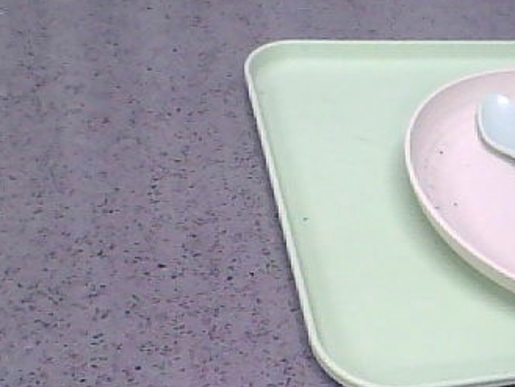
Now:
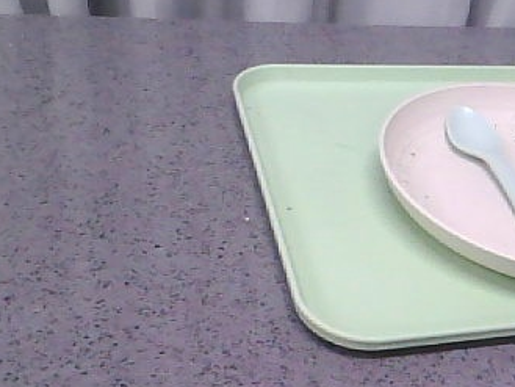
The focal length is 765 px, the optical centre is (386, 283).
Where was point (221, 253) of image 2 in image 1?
[230, 273]
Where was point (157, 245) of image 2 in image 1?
[161, 264]
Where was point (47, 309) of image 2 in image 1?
[41, 346]
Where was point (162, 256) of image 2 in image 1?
[166, 278]
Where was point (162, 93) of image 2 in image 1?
[166, 73]
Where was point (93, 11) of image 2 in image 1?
out of view
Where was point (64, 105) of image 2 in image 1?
[60, 89]
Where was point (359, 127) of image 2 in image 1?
[382, 116]
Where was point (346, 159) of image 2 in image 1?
[368, 156]
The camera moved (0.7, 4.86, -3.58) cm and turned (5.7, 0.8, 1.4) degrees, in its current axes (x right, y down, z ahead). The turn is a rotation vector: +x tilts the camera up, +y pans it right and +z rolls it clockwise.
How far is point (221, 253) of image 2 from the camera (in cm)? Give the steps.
In image 1: (230, 273)
Lens distortion: small
Corrected for the turn = (230, 273) rotated by (-5.7, -0.8, -1.4) degrees = (219, 353)
Shift in y = 353 - 253 = 100 px
Pixels from centre = 353 - 283 = 70 px
Depth = (focal length × move down - pixels from centre × move ahead) / shift = (765 × 4.86 - 70 × (-3.58)) / 100 = (3717.9 - (-250.6)) / 100 = 3968.5 / 100 = 39.7 cm
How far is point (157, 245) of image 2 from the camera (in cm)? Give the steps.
In image 1: (161, 264)
Lens distortion: small
Corrected for the turn = (161, 264) rotated by (-5.7, -0.8, -1.4) degrees = (149, 346)
Shift in y = 346 - 245 = 101 px
Pixels from centre = 346 - 283 = 63 px
Depth = (focal length × move down - pixels from centre × move ahead) / shift = (765 × 4.86 - 63 × (-3.58)) / 101 = (3717.9 - (-225.54)) / 101 = 3943.44 / 101 = 39.0 cm
